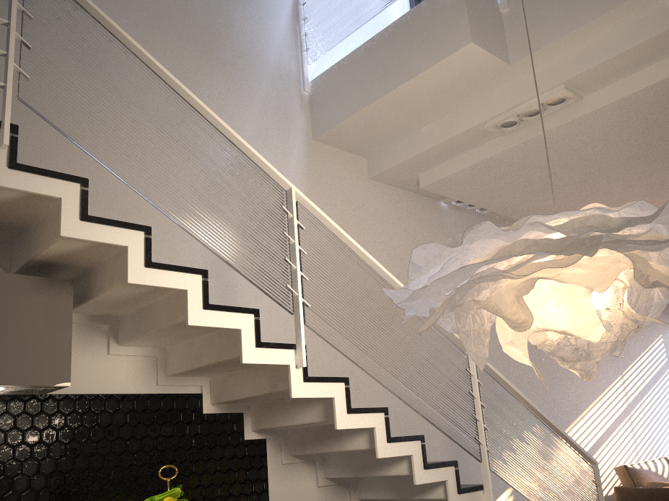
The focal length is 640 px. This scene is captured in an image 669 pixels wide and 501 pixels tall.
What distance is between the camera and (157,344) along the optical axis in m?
3.65

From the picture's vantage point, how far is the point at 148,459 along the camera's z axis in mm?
3546

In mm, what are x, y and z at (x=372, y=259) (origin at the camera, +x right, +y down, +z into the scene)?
(226, 53, 3841)

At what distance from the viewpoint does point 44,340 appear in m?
3.03

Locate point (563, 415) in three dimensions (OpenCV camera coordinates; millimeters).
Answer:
(2426, 1747, 6669)

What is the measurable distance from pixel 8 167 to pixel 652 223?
7.82 feet

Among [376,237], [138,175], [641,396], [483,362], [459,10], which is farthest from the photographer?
[641,396]

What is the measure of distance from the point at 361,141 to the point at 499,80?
1.24 m

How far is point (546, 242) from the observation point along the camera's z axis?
170 centimetres

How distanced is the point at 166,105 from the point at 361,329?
1.59 metres

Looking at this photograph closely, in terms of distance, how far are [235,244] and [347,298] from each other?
2.54ft

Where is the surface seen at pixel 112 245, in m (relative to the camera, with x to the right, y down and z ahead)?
(-1.04, -0.02, 3.00)

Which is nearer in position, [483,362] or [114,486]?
[483,362]

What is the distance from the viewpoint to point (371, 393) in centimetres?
487

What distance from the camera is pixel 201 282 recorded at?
10.1 ft

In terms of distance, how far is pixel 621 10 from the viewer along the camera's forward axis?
12.8ft

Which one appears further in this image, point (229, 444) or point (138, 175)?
point (229, 444)

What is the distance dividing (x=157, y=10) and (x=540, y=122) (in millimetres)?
2834

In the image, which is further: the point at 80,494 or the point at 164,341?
the point at 164,341

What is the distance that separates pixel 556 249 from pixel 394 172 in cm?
388

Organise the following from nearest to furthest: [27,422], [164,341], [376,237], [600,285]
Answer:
[600,285] < [27,422] < [164,341] < [376,237]

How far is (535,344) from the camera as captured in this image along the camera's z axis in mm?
2067

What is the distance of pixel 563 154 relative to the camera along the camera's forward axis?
200 inches
